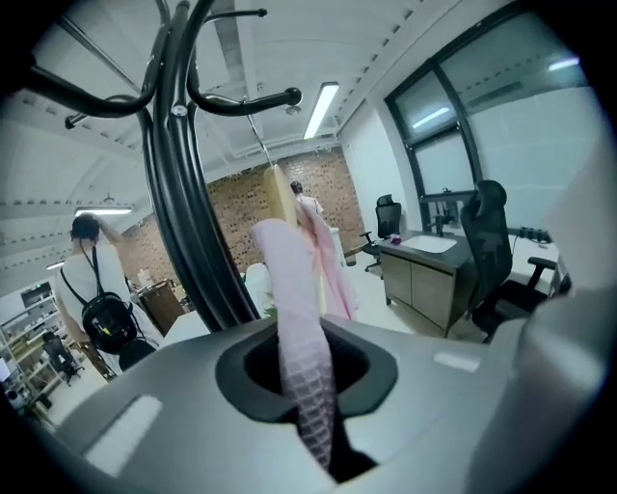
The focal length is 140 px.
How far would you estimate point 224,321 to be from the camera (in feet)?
0.346

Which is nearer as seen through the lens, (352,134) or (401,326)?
(401,326)

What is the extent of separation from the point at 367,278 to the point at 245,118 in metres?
3.081

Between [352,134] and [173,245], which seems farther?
[352,134]

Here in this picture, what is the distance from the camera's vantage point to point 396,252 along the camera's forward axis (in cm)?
112.1

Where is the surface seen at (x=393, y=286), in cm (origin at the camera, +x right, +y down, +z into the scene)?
(89.7, 42.2, 130.3)

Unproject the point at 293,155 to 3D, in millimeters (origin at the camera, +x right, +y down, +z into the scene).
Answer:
(-228, -1853, 2780)

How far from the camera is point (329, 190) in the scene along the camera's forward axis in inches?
118.81

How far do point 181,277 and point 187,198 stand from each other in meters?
0.061

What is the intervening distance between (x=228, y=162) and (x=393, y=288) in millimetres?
3369

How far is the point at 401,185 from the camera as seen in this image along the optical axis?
181.7 centimetres

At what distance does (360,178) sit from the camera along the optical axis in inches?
109.26

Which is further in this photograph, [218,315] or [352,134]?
[352,134]

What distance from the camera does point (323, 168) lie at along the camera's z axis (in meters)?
2.922

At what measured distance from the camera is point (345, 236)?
3.246m

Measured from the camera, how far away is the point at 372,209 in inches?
108.74

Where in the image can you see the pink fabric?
(299, 338)

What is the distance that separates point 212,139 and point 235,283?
2.334 meters
